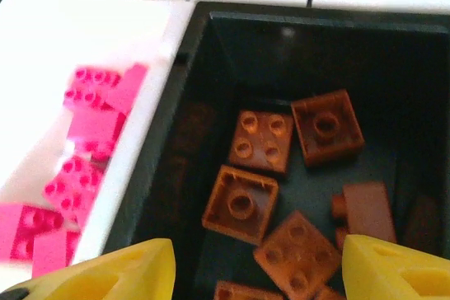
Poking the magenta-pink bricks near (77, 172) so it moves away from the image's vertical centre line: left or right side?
right
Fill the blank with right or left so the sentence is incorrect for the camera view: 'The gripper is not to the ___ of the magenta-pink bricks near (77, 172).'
right
